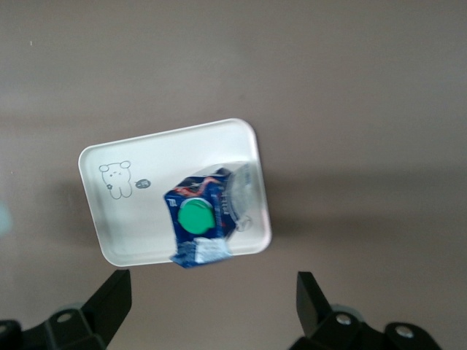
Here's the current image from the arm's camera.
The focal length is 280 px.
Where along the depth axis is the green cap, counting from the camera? 0.277 m
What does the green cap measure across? 0.035 m
